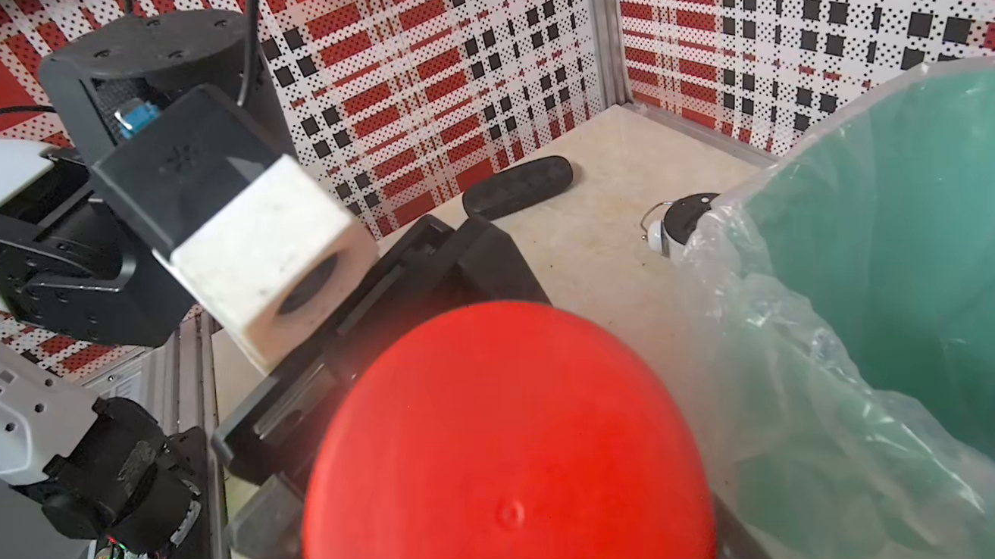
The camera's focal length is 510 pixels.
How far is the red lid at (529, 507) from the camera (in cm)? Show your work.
Actual span ≈ 6.1 cm
Edges: (306, 507), (710, 507)
Apparent span = 710 - 306 = 404 px
Depth = focal length · actual span / apparent span = 510 · 6.1 / 404 = 7.7 cm
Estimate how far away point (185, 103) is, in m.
0.109
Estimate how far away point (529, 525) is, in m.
0.071
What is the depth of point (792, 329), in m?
0.165
